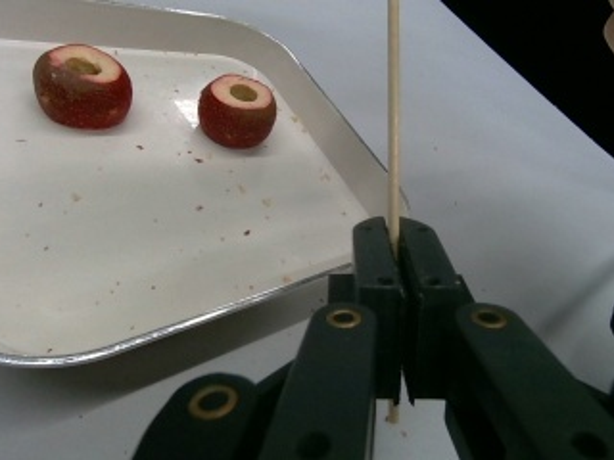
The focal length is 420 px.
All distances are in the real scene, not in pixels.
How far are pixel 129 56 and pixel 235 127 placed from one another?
0.066 meters

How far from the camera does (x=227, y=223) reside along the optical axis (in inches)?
5.90

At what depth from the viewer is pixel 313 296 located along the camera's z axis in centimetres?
14.7

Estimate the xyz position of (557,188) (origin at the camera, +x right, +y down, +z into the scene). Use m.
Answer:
(0.181, -0.030, 0.284)

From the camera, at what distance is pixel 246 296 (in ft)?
0.440

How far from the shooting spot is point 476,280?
0.185m

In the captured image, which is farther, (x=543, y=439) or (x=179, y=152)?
(x=179, y=152)

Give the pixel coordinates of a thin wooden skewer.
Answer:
(394, 144)

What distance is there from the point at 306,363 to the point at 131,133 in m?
0.131

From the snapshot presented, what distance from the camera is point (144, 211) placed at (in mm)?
140

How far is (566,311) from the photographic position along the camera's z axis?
19.6 cm

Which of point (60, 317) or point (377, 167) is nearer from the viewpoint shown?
point (60, 317)

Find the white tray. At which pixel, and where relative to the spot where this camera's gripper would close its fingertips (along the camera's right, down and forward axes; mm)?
(129,278), offset (-71, 8, 13)

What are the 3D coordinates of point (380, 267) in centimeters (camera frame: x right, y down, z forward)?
(1.5, 0.7, 8.1)

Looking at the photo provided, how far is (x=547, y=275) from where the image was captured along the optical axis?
0.210 meters

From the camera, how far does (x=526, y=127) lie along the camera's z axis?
1.116 feet

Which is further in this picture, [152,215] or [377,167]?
[377,167]

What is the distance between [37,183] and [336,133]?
11.8 centimetres

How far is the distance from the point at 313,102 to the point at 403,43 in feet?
0.653
